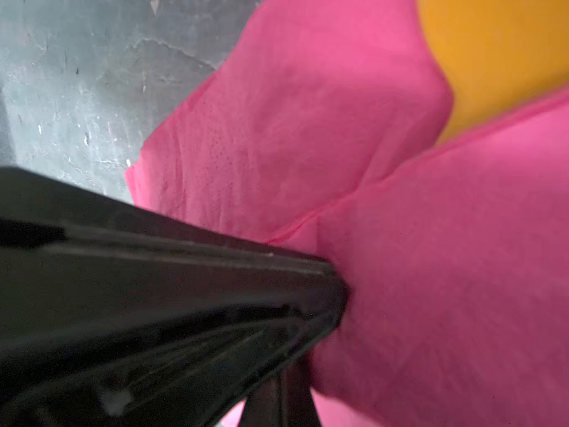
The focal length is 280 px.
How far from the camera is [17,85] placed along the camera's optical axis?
0.207 m

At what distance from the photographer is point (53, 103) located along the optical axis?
173 millimetres

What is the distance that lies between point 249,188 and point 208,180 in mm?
21

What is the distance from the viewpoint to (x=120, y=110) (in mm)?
128

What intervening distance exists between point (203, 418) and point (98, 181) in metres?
0.145

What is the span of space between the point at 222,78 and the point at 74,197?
2.13 inches

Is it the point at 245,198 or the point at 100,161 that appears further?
the point at 100,161

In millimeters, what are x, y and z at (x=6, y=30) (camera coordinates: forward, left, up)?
(194, 203, 125)

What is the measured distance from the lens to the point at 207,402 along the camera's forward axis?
0.064m

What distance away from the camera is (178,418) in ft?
0.206

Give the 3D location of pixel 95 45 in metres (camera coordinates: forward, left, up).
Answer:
(0.128, 0.091, 0.076)

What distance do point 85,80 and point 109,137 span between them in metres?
0.032

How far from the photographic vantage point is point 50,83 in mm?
168

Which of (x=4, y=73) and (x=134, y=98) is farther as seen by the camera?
(x=4, y=73)

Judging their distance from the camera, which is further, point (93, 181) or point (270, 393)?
point (93, 181)

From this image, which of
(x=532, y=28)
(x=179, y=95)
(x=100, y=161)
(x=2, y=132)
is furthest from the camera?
(x=2, y=132)

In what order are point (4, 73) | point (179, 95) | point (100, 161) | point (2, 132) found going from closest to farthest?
point (179, 95)
point (100, 161)
point (4, 73)
point (2, 132)

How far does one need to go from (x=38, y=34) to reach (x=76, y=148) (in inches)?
2.73

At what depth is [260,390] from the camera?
0.072 metres

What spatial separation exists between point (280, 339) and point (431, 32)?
0.069 m

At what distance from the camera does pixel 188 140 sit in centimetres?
10.2

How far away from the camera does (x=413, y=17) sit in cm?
5.3

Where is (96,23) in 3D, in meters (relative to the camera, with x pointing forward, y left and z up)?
(0.123, 0.087, 0.082)
